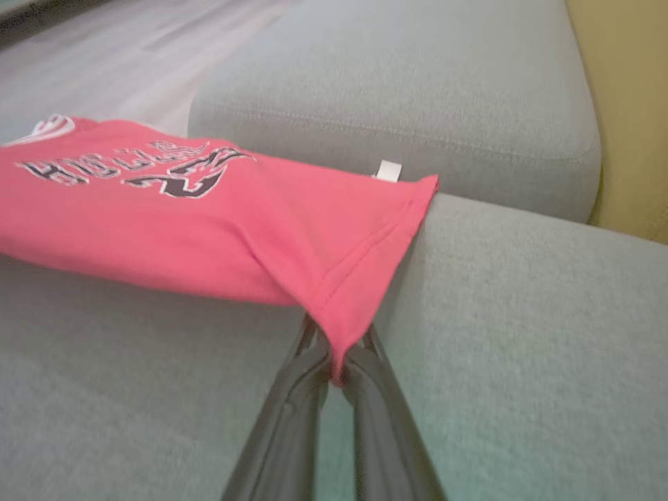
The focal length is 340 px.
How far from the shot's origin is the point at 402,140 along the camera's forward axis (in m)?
0.419

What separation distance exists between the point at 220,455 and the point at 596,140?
506mm

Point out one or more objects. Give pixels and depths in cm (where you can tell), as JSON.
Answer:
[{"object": "grey cushion", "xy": [549, 335], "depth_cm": 19.0}, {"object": "garment", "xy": [179, 223]}]

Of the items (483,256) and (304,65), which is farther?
(304,65)

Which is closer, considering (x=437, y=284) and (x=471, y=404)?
(x=471, y=404)

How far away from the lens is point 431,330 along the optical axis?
19.2 cm

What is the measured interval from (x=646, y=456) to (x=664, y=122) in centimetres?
37.1

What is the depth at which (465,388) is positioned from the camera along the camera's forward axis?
167 mm

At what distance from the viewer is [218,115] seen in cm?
49.4

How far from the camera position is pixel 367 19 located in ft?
2.114

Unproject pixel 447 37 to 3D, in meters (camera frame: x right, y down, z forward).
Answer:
(0.181, -0.341, 0.570)

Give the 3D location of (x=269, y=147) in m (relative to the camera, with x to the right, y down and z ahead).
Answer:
(-0.085, -0.136, 0.467)

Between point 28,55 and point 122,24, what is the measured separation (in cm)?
55.6

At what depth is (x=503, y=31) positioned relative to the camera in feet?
1.994

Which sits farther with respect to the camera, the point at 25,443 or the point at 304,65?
the point at 304,65

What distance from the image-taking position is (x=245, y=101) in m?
0.489

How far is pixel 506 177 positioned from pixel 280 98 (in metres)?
0.306

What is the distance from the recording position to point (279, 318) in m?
0.199
